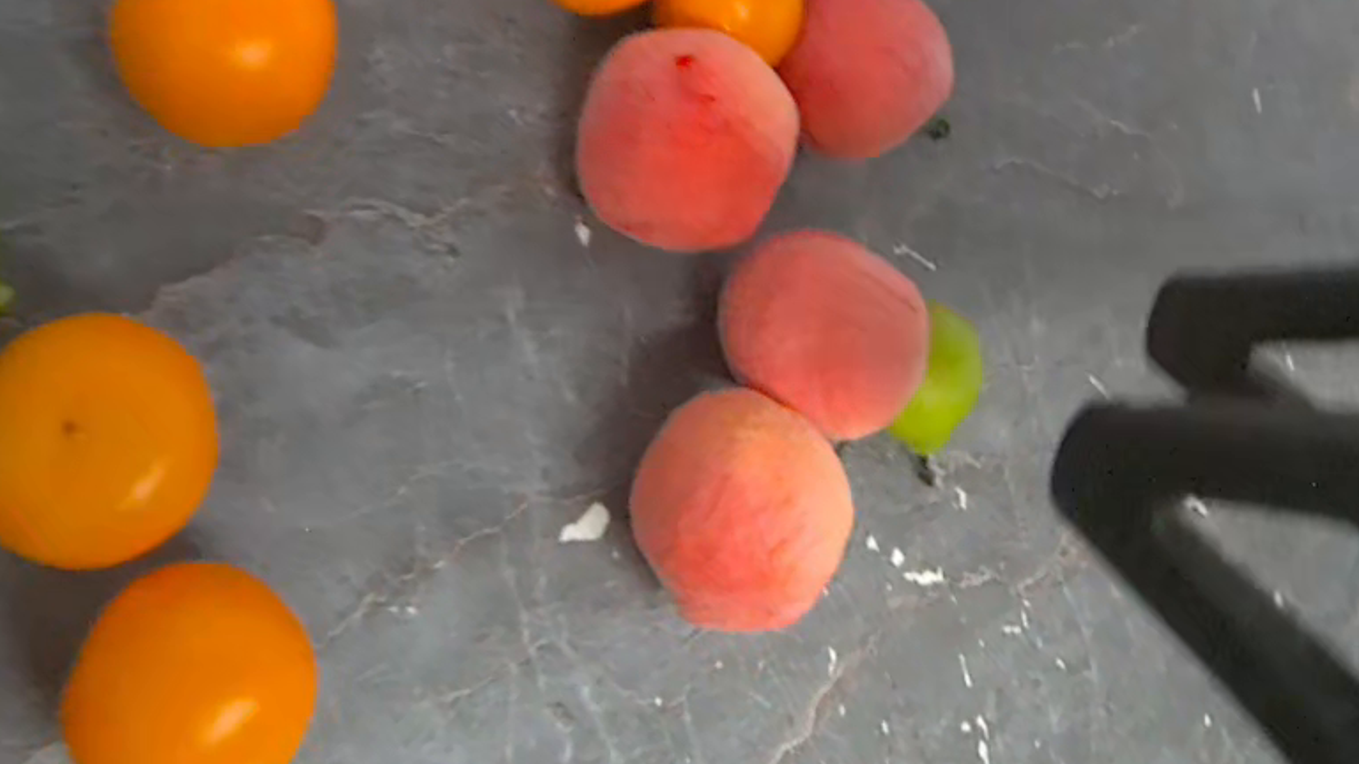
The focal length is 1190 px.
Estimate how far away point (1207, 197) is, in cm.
40.2
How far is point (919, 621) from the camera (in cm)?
28.2
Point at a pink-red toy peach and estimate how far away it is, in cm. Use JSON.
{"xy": [737, 504], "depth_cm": 21.2}
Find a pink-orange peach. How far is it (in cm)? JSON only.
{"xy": [689, 122], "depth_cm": 22.0}
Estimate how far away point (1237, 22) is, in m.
0.438
